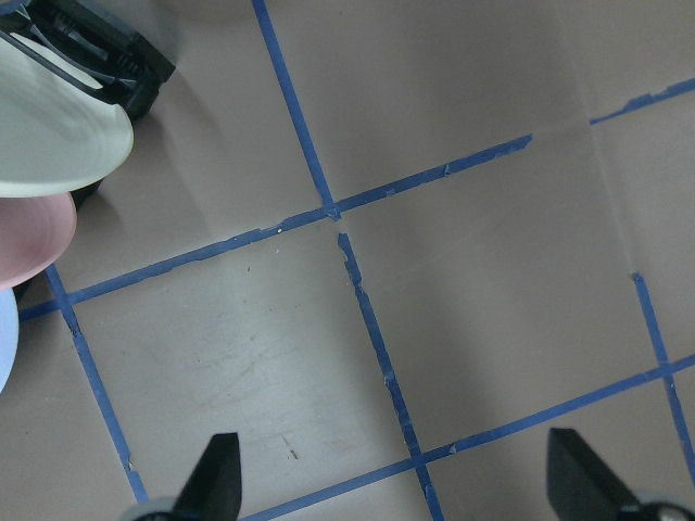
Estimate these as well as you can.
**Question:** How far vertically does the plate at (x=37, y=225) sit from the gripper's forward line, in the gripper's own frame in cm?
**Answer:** up by 6.3

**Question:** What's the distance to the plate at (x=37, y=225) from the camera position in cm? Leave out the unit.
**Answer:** 35.1

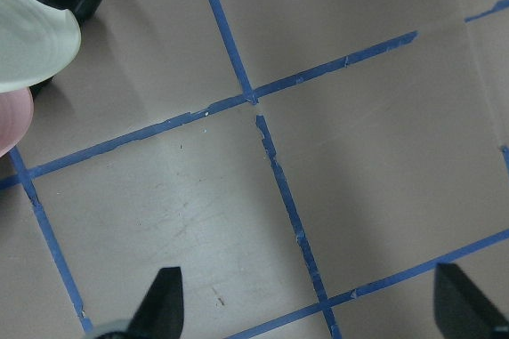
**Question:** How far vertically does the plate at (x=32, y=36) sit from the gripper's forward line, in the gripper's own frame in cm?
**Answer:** up by 11.1

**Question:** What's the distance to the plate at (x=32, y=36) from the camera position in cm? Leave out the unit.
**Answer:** 32.5

